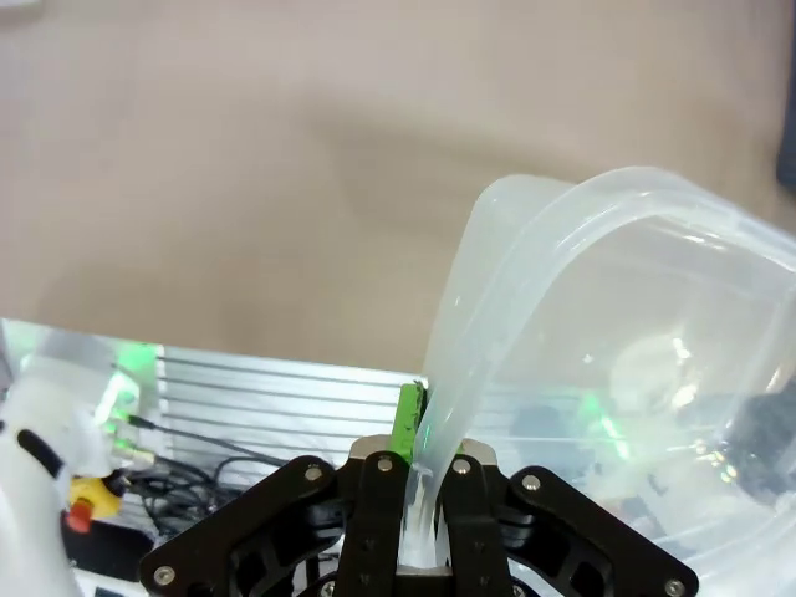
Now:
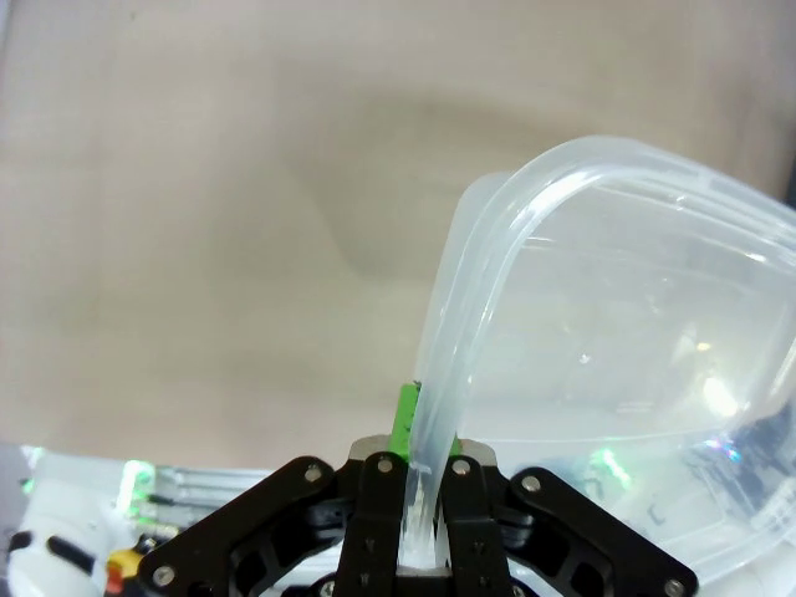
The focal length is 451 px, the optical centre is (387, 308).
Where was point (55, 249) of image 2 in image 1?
[76, 97]
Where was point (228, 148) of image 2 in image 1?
[238, 20]
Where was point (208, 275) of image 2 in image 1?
[206, 126]
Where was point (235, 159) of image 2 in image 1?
[243, 29]
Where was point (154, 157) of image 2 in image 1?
[175, 23]
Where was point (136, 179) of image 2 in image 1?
[157, 40]
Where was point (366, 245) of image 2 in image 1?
[353, 114]
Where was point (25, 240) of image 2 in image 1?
[52, 89]
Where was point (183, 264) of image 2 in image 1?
[186, 114]
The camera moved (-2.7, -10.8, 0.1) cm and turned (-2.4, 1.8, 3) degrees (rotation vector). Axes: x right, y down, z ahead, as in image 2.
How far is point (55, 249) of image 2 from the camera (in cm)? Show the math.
In image 1: (76, 97)
Lens distortion: too large to triangulate
Estimated depth ≈ 22.0 cm
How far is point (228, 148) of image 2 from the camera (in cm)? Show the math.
In image 1: (238, 20)
Lens distortion: too large to triangulate
Estimated depth ≈ 24.0 cm
